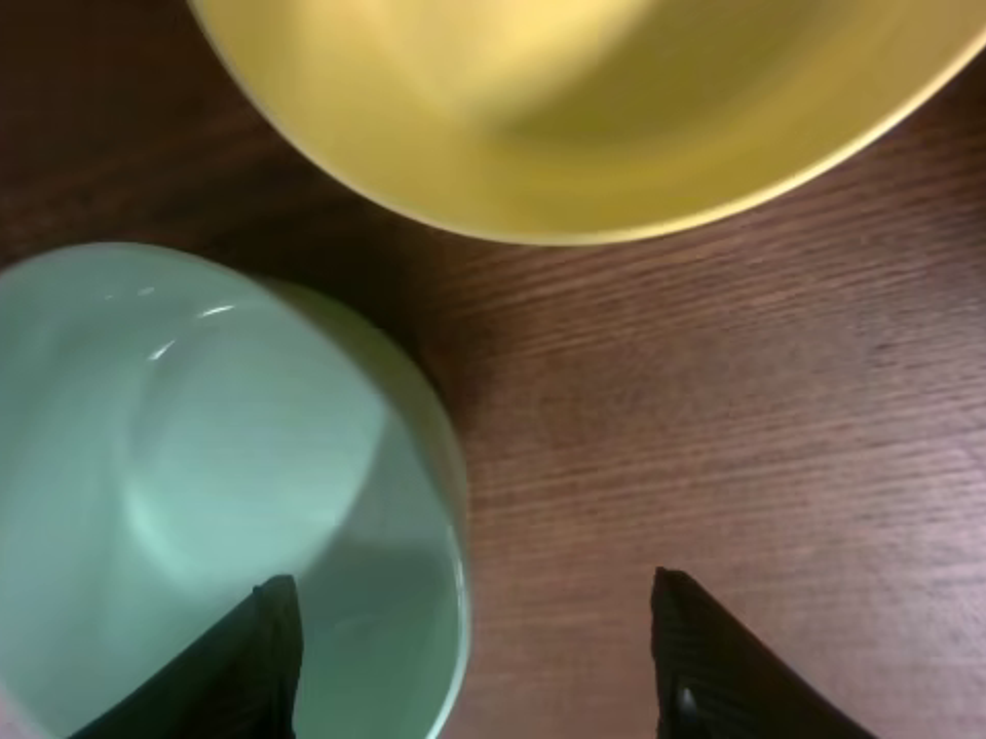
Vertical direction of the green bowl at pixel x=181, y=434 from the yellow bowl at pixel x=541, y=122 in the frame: down
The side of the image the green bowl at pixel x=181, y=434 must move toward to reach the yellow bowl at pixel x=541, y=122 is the right.
